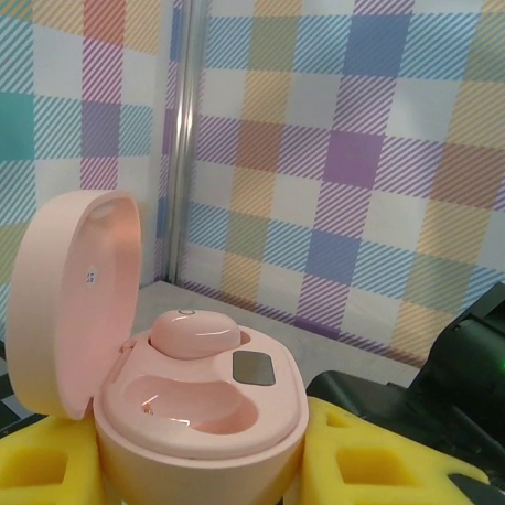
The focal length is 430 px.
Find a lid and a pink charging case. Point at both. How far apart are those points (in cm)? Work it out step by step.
Lid: pixel (49, 363), depth: about 6.0 cm
Pink charging case: pixel (208, 449), depth: about 6.2 cm
Offset across the image: about 2.6 cm
Depth offset = 6.2 - 6.0 = 0.2 cm
Total distance = sqrt(offset across the image^2 + depth offset^2) = sqrt(2.6^2 + 0.2^2) = 2.6 cm
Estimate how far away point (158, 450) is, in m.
0.064
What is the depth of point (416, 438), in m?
0.181
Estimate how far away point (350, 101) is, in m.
0.718
